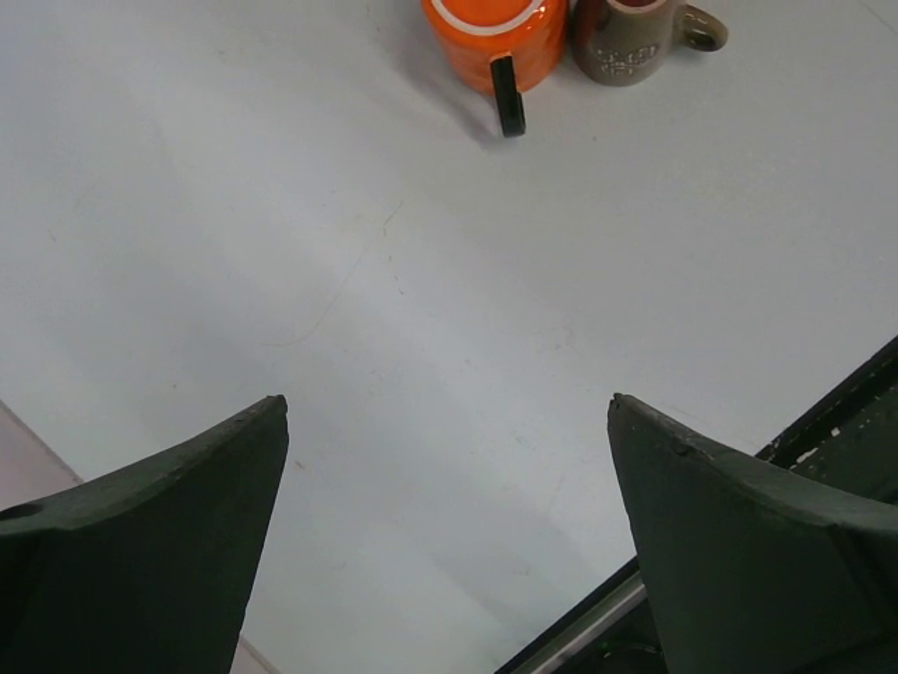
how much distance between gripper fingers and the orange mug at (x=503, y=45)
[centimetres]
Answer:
~23.6 cm
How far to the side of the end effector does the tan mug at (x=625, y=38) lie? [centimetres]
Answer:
right 9.8 cm
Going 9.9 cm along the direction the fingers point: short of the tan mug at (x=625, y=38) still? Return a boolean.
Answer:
true
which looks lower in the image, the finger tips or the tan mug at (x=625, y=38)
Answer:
the finger tips
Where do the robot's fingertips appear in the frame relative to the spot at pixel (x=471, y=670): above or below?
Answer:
above
